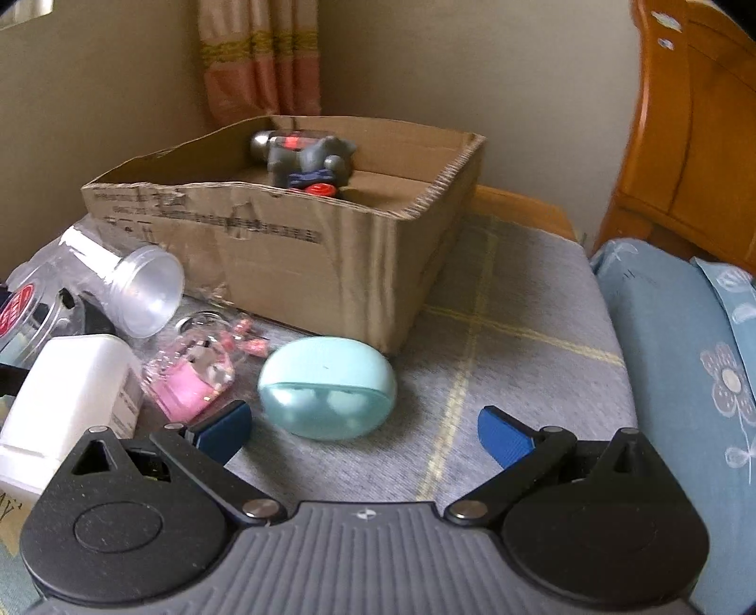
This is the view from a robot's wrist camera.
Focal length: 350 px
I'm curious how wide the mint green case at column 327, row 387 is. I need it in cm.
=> 5.8 cm.
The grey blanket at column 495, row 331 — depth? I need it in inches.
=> 7.8 in.
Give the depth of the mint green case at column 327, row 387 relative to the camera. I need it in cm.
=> 13.6 cm.
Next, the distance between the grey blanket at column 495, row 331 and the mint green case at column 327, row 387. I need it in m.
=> 0.112 m.
